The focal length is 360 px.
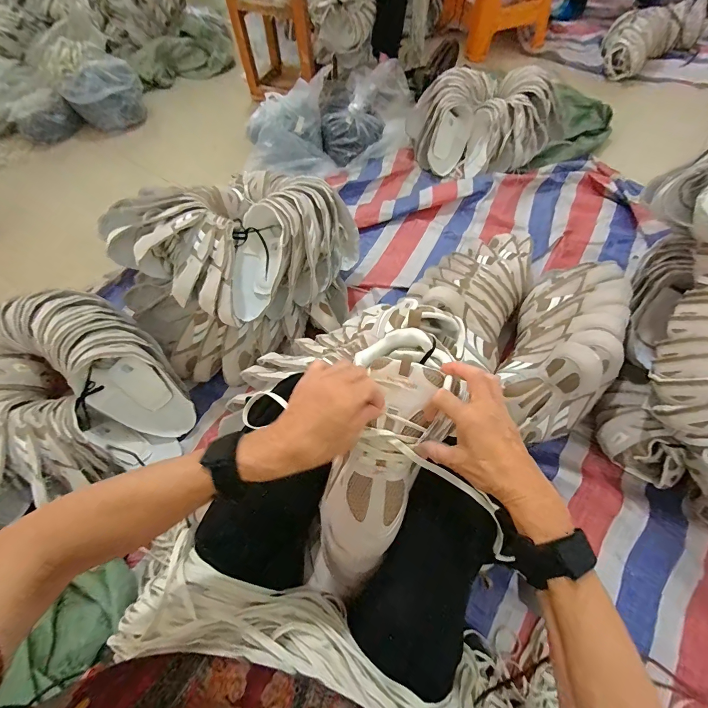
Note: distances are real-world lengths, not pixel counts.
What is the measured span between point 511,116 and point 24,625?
1.410m

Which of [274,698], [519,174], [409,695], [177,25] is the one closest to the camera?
[274,698]

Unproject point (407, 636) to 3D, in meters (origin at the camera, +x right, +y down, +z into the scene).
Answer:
(0.091, 0.485, 0.610)

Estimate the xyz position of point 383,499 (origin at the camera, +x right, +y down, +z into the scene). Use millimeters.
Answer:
(30, 152, 370)

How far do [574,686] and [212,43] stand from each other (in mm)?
2094

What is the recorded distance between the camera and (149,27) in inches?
59.07

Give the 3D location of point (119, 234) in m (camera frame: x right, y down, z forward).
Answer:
(-0.454, -0.231, 0.688)

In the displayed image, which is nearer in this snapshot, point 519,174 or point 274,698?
point 274,698

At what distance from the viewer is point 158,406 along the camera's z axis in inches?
30.53

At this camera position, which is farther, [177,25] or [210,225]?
[177,25]

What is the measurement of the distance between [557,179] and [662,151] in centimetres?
48.9

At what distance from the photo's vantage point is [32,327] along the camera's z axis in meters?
0.753

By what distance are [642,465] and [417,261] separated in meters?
0.695

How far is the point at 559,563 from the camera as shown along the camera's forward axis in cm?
25.6

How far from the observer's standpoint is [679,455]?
24.42 inches

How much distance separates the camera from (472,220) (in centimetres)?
105.2

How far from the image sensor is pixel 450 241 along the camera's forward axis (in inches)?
40.80

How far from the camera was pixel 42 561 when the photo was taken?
24.2 centimetres

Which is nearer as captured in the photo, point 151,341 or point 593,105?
point 151,341

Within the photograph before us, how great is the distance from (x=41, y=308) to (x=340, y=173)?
90.3cm

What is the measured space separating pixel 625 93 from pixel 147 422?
2.014 m

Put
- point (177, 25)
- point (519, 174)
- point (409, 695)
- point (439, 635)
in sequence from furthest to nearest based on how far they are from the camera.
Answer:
point (177, 25) > point (519, 174) > point (439, 635) > point (409, 695)

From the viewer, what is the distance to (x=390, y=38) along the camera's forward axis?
4.312 ft
